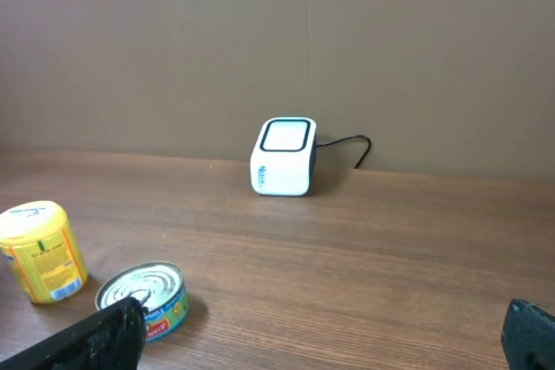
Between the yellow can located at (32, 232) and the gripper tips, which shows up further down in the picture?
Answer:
the gripper tips
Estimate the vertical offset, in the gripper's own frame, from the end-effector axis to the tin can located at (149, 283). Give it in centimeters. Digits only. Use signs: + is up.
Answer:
-15.7
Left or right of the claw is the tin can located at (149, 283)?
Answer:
left
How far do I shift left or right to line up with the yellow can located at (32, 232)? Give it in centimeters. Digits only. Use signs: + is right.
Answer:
-26.6
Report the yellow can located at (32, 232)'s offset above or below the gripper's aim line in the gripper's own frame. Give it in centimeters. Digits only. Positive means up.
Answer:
-11.3
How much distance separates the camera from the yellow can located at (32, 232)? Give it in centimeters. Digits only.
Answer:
33.6
